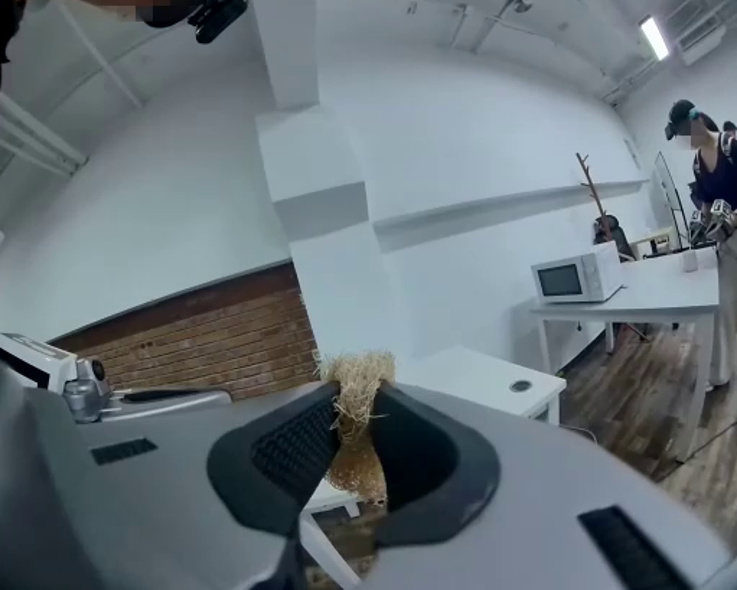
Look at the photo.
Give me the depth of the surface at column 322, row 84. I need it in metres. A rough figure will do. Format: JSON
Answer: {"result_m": 1.05}
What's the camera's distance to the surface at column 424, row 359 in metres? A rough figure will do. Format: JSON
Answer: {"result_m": 1.01}
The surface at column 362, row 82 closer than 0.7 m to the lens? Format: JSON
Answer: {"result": false}
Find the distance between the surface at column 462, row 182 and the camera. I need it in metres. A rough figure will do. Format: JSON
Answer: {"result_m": 1.15}
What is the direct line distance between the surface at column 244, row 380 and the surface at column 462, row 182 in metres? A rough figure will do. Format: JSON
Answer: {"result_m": 1.71}
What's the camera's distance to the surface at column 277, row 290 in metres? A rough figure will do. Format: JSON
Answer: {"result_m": 1.12}
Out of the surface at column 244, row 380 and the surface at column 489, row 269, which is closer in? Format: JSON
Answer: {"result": "surface at column 244, row 380"}
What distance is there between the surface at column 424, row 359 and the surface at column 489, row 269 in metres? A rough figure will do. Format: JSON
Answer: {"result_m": 0.77}
